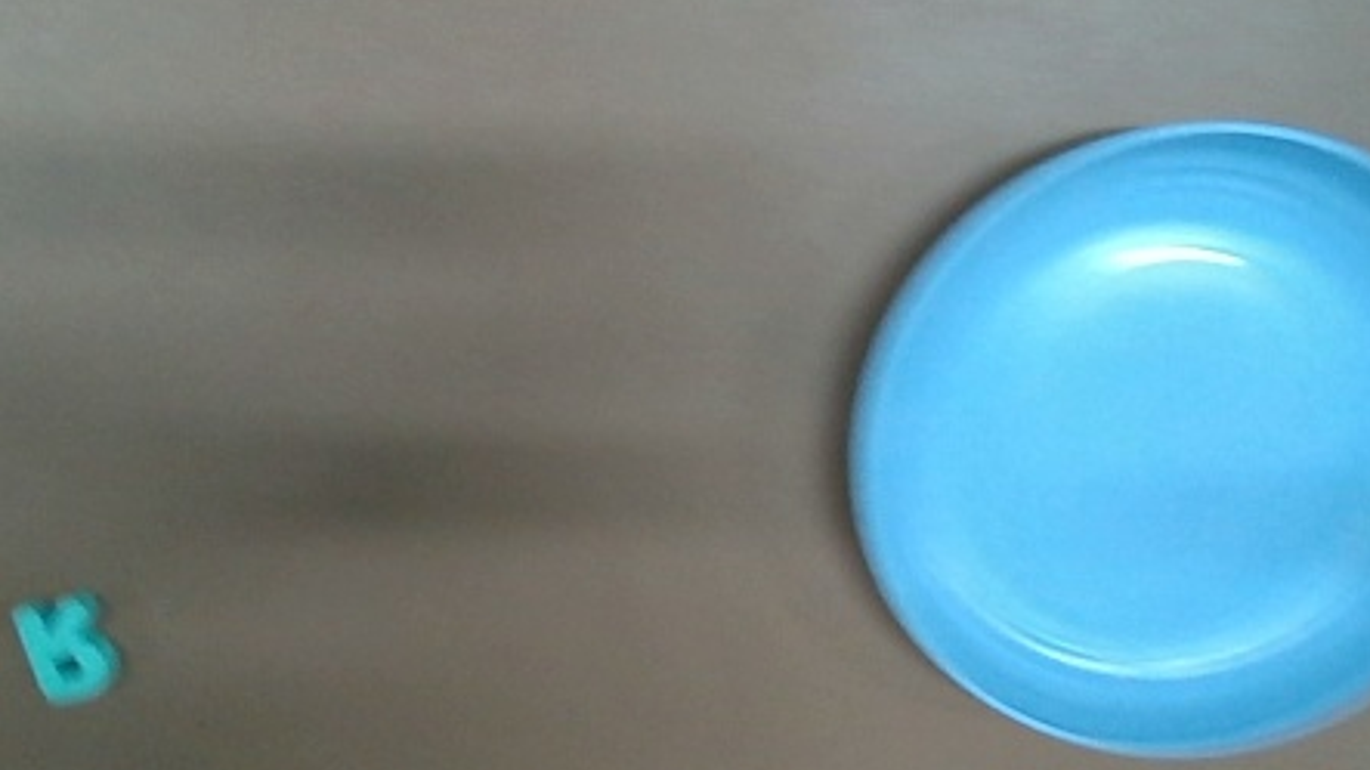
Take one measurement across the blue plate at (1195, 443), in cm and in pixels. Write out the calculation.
Actual size ≈ 19.5 cm
Edge pixels: (1195, 125), (1195, 752)
Size in the image = 752 - 125 = 627 px
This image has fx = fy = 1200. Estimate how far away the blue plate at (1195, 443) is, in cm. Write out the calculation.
Distance from the camera = focal length · actual size / size in the image = 1200 · 19.5 / 627 = 37.3 cm
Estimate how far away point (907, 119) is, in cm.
35.7
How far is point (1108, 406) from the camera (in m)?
0.371
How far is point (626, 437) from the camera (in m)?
0.383
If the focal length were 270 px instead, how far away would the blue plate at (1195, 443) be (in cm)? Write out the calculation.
Distance from the camera = focal length · actual size / size in the image = 270 · 19.5 / 627 = 8.4 cm
